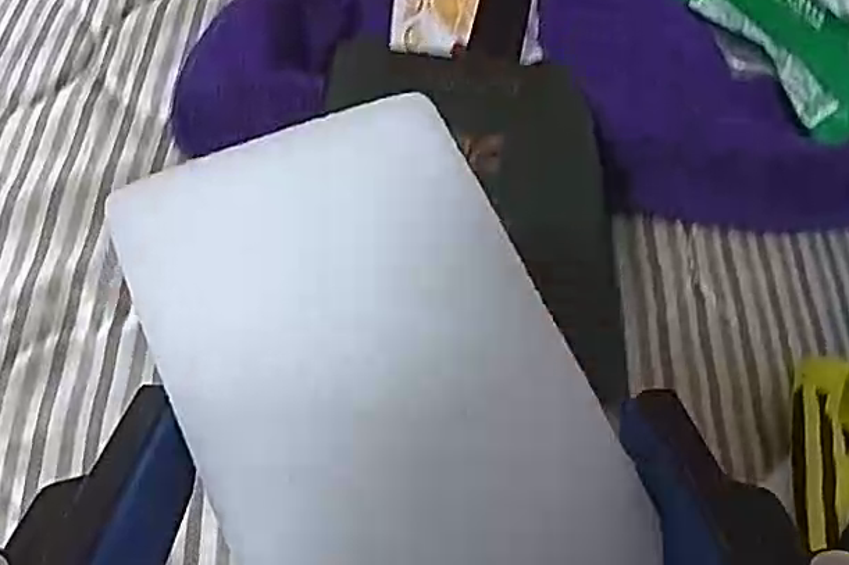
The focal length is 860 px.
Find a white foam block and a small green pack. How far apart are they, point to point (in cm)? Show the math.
White foam block: pixel (378, 403), depth ≈ 9.8 cm
Small green pack: pixel (808, 35), depth ≈ 32.2 cm
Difference across the image ≈ 19.0 cm
Depth difference = 32.2 - 9.8 = 22.4 cm
Straight-line distance = sqrt(difference across the image^2 + depth difference^2) = sqrt(19.0^2 + 22.4^2) = 29.4 cm
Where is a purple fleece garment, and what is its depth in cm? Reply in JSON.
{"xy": [557, 0], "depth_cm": 35.7}
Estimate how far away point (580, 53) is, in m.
0.336
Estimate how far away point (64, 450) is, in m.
0.221
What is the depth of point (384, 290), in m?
0.105
